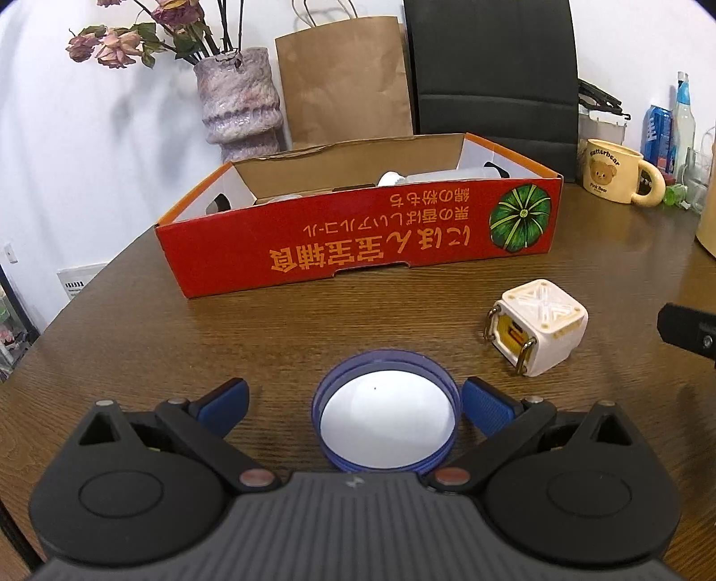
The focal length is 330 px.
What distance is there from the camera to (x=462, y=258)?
258 millimetres

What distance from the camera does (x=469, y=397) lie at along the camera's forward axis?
132mm

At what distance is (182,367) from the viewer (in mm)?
197

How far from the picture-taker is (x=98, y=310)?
27.2cm

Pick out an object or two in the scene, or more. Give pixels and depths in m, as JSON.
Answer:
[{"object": "white cube-shaped plug adapter", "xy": [539, 326], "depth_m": 0.146}, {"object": "purple jar lid", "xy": [387, 416], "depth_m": 0.139}, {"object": "red cardboard box", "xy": [358, 242], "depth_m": 0.242}]

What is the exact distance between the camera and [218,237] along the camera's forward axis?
9.03 inches

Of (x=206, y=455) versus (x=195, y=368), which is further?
(x=195, y=368)

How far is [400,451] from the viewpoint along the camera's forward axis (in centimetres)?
12.4

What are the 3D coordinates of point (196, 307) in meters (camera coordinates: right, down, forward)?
(-0.132, 0.008, 0.254)

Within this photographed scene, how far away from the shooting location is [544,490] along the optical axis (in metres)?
0.049

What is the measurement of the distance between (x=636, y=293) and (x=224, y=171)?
0.456 metres

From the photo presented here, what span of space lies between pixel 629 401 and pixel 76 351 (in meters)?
0.414

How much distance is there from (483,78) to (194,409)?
0.499 metres

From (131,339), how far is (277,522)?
9.76 inches

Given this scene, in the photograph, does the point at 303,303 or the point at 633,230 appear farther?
the point at 633,230

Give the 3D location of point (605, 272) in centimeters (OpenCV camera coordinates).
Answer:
(21.5, -2.2, 22.9)

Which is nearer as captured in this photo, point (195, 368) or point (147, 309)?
point (195, 368)

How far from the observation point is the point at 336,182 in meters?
0.434
